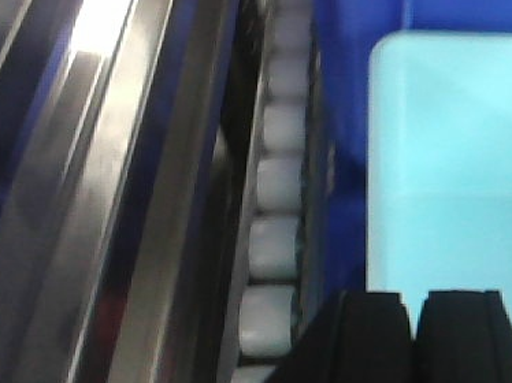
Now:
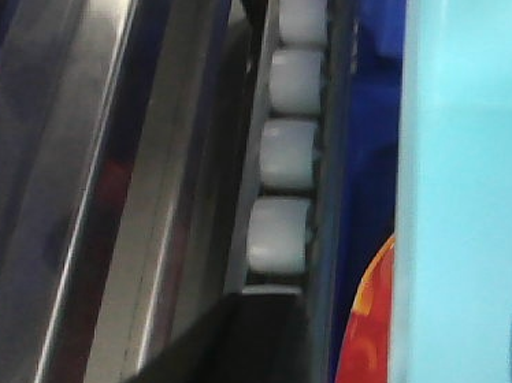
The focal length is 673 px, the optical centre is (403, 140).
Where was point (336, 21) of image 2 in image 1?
[312, 134]
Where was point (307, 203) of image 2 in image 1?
[292, 289]
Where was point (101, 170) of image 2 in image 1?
[109, 265]
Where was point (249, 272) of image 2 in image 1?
[240, 357]
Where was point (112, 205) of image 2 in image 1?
[117, 299]
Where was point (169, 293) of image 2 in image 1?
out of view
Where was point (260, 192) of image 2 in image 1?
[249, 283]
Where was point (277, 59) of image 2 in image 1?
[262, 167]
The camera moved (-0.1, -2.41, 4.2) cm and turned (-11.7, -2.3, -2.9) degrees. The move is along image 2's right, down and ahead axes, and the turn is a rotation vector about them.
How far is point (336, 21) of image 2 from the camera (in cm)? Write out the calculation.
In image 1: (312, 134)
Lens distortion: small
Corrected for the turn = (312, 134) rotated by (11.7, 2.3, 2.9) degrees = (342, -9)
Parallax in y = -9 − 21 = -30 px
Pixels from centre = -9 − 140 = -149 px
Depth = (focal length × move down − pixels from centre × move ahead) ÷ parallax = (673 × (-2.41) − (-149) × 4.2) ÷ (-30) = (-1621.93 − (-625.8)) ÷ (-30) = -996.13 ÷ (-30) = 33.2 cm
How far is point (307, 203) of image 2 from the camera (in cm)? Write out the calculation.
In image 1: (292, 289)
Lens distortion: small
Corrected for the turn = (292, 289) rotated by (11.7, 2.3, 2.9) degrees = (318, 144)
Parallax in y = 144 − 203 = -59 px
Pixels from centre = 144 − 140 = 4 px
Depth = (focal length × move down − pixels from centre × move ahead) ÷ parallax = (673 × (-2.41) − 4 × 4.2) ÷ (-59) = (-1621.93 − 16.8) ÷ (-59) = -1638.73 ÷ (-59) = 27.8 cm
